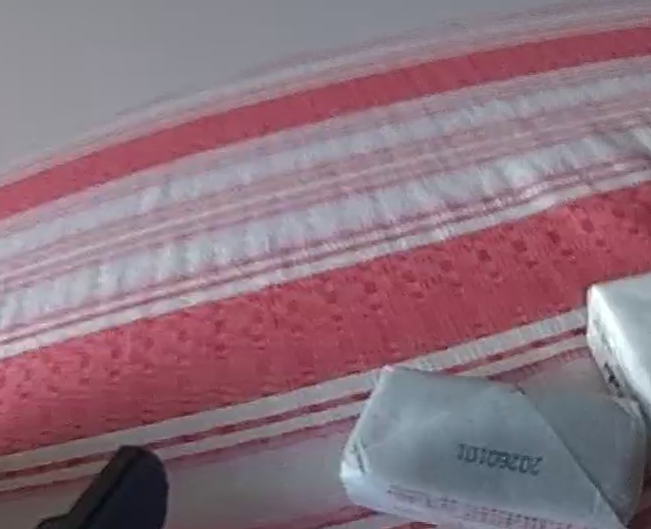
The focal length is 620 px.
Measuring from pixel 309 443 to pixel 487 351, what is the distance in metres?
0.059

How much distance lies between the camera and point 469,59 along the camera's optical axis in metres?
0.338

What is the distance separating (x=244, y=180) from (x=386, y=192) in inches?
2.82

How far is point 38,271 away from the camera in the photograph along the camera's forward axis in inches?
10.59

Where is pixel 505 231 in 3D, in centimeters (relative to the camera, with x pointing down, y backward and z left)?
(-1.2, -21.7, -6.6)

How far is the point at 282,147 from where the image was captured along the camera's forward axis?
300 mm

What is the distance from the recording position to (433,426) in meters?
0.134

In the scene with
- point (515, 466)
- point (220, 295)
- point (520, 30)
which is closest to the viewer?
point (515, 466)

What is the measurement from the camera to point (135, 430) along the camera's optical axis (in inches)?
7.28

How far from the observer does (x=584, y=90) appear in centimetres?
28.7

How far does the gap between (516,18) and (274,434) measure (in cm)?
33.5

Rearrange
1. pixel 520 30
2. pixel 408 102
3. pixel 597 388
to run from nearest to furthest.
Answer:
pixel 597 388 → pixel 408 102 → pixel 520 30

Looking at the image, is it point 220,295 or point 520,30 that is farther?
point 520,30

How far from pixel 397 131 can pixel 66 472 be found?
20.9 cm

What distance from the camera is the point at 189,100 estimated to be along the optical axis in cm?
37.5

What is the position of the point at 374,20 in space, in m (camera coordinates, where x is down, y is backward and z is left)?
(-0.159, -0.377, -0.029)

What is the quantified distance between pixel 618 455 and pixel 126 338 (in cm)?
17.2

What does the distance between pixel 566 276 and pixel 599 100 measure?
13.4cm

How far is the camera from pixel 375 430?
0.137 metres

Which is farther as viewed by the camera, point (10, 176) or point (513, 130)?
point (10, 176)

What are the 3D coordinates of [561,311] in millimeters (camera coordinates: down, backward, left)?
(15, -181, -74)

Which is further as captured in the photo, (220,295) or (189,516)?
(220,295)

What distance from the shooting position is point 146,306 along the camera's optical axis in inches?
9.09
